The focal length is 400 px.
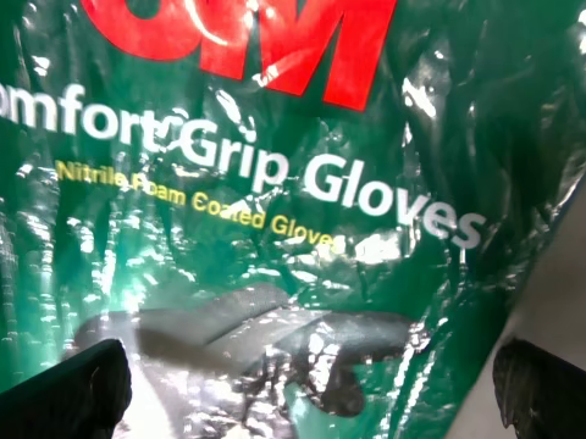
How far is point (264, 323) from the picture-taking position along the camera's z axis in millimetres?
95

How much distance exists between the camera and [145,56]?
0.262 feet

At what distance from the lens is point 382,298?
0.087 meters

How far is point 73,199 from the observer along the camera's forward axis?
3.63 inches

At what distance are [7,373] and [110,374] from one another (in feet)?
0.136

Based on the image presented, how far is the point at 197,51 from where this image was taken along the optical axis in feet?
0.255

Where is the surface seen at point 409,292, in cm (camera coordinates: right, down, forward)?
(2.6, 1.6, 8.5)

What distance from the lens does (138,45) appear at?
7.9 centimetres

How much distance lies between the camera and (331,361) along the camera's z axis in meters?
0.094

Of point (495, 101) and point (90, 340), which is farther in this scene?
point (90, 340)

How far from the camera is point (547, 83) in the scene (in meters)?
0.069

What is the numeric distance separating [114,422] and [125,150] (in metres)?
0.061

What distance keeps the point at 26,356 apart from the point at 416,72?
4.63 inches

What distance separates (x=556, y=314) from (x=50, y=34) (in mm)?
120

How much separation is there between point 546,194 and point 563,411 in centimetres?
4.2

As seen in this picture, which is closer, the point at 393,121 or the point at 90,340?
the point at 393,121

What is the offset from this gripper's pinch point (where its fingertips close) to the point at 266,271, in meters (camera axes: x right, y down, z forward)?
(-0.012, -0.022, -0.005)

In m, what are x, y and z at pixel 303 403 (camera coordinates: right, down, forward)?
(0.003, 0.046, 0.099)

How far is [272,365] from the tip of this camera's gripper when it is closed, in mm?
11

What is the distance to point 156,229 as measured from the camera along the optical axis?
9.1 centimetres

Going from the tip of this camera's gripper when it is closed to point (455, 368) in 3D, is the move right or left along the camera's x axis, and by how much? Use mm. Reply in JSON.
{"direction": "right", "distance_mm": 32}

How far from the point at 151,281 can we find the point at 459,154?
7.4cm

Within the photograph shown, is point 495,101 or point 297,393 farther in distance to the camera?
point 297,393

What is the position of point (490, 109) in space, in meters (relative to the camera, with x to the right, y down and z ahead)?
(0.037, -0.021, 0.072)
